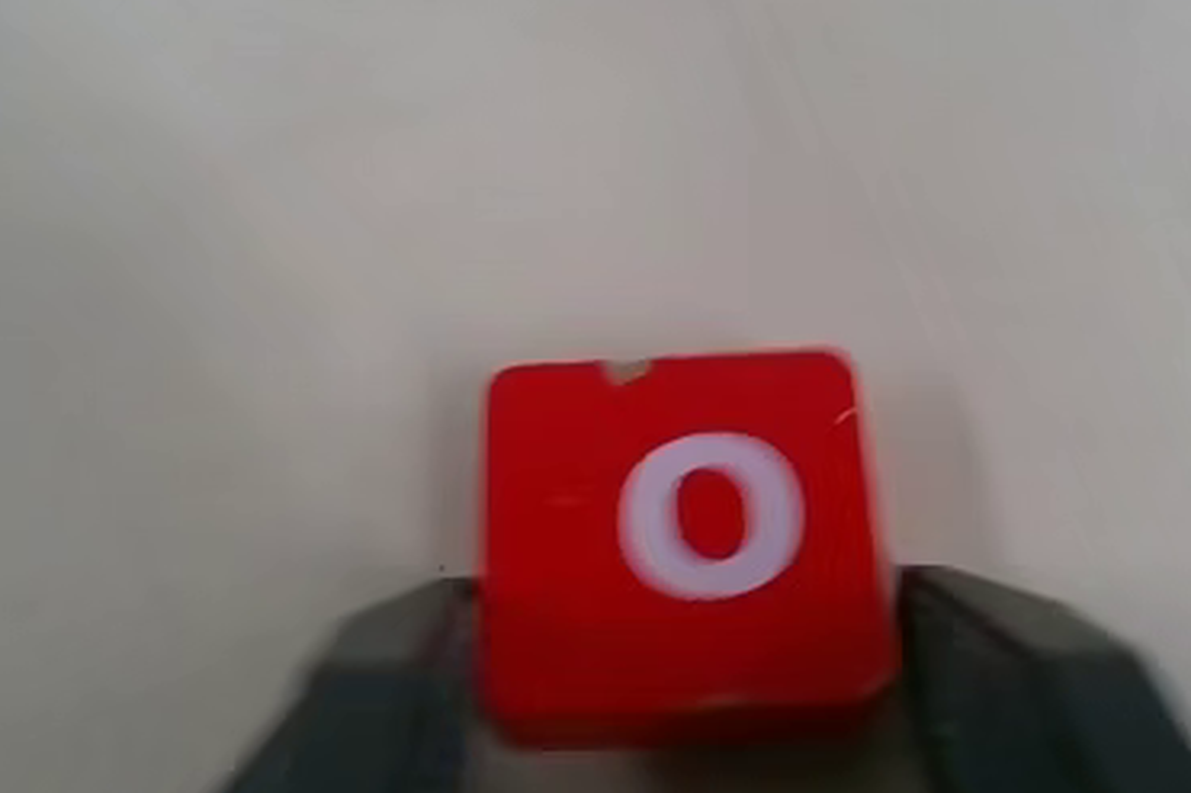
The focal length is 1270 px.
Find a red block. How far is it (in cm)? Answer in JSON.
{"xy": [685, 576], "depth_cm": 9.9}
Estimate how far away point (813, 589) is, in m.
0.098
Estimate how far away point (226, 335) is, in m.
0.126
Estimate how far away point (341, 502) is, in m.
0.119
